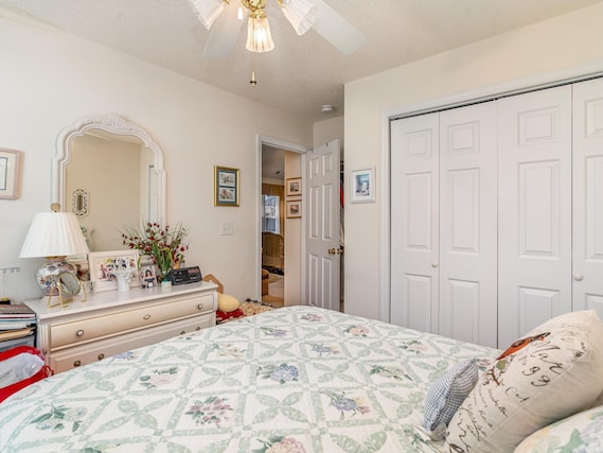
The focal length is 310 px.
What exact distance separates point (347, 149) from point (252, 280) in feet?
5.50

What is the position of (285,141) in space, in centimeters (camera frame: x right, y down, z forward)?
(-18, -100, 369)

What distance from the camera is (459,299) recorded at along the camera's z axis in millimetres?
2348

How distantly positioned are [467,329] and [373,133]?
5.88ft

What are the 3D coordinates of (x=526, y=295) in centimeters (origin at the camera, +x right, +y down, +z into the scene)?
(154, 47, 207)

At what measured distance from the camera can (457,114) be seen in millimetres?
2357

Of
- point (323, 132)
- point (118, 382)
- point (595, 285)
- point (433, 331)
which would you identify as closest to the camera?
point (118, 382)

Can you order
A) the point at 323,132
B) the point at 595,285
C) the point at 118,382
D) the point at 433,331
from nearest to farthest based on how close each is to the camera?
the point at 118,382
the point at 595,285
the point at 433,331
the point at 323,132

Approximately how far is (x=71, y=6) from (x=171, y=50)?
611mm

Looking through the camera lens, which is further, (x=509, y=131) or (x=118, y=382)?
(x=509, y=131)

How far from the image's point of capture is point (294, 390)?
997 mm

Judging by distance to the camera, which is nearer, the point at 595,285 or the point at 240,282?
the point at 595,285

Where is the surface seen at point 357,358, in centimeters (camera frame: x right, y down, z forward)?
(23, 53, 124)

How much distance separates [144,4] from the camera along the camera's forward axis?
6.10 ft

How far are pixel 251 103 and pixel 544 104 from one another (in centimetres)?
257

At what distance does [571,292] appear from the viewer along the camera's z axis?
1.91 m

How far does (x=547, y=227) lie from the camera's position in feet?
6.53

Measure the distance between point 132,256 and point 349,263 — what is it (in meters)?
1.82

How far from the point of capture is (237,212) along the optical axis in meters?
3.23

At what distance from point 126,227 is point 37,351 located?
1.06 metres

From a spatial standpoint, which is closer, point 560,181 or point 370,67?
point 560,181

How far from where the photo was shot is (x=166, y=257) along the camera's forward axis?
2534 millimetres

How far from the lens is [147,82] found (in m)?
2.56
